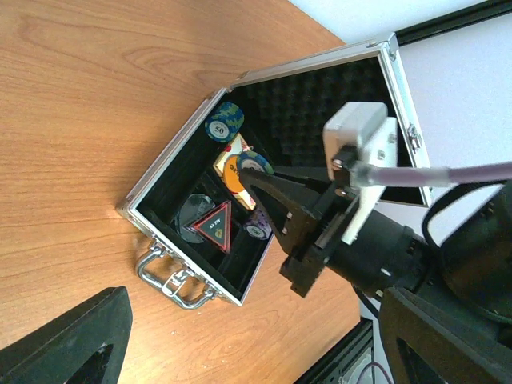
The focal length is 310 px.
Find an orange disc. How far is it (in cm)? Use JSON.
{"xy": [230, 175], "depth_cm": 40.9}
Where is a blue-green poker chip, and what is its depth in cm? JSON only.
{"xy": [225, 123], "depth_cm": 39.4}
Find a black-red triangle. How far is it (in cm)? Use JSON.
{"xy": [214, 226], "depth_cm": 39.6}
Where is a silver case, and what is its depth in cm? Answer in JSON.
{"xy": [382, 47], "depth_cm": 25.6}
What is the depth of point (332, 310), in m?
0.681
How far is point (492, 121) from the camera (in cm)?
66.8
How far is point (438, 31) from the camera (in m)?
0.707
